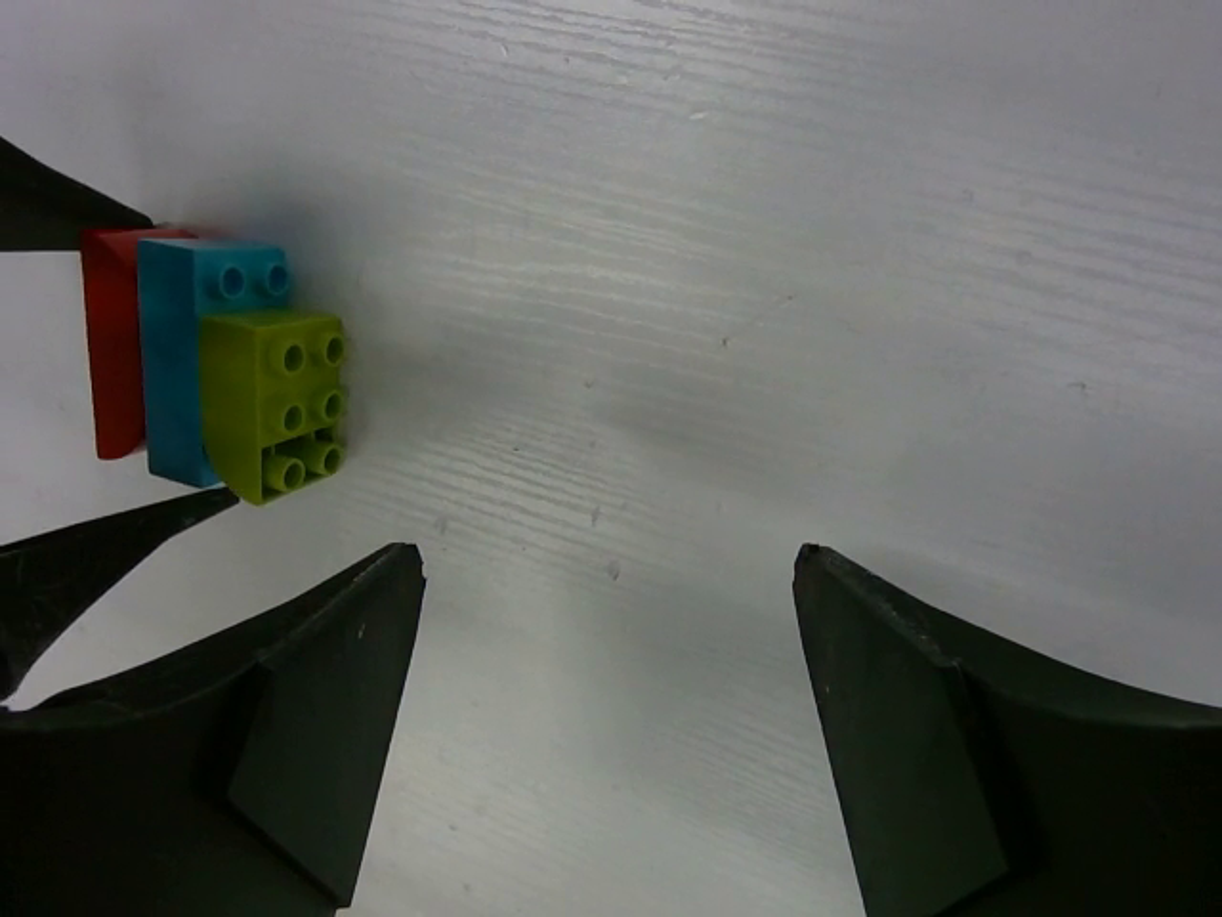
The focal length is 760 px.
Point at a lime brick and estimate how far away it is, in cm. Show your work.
Pixel: (273, 400)
Edges: (203, 407), (344, 407)
Apparent size = 344 - 203 = 141 px
Real size ≈ 3.5 cm
Depth = focal length × real size / apparent size = 760 × 3.5 / 141 = 18.9 cm
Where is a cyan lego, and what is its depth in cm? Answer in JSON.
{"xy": [188, 277], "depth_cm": 18.3}
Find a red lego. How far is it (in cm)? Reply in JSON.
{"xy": [107, 249], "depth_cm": 18.8}
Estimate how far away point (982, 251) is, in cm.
15.4
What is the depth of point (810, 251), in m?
0.17
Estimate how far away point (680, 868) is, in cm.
22.0
